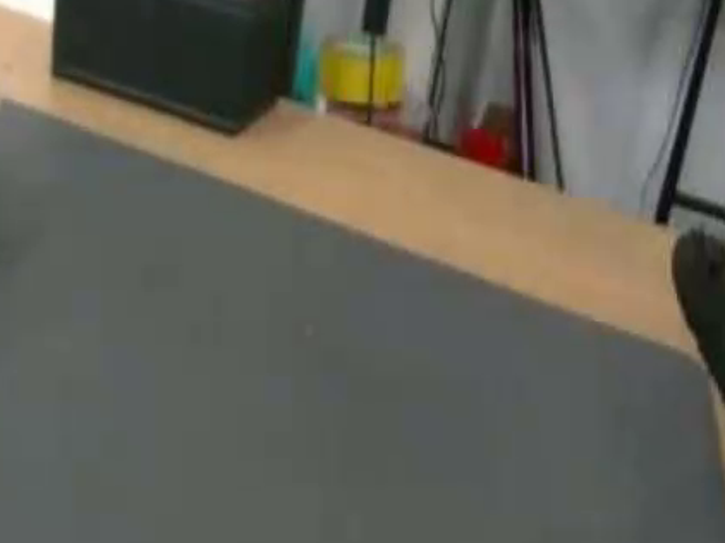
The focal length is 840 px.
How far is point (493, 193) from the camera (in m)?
0.769
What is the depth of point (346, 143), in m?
0.812
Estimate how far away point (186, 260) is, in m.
0.561
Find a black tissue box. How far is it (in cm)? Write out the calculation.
Position in the image: (176, 43)
Opposite edges: (55, 1), (291, 71)
Size in pixels = √((291 − 55)² + (71 − 1)²) = 246 px
Actual size ≈ 24.0 cm
Distance = focal length × actual size ÷ size in pixels = 840 × 24.0 ÷ 246 = 82.0 cm
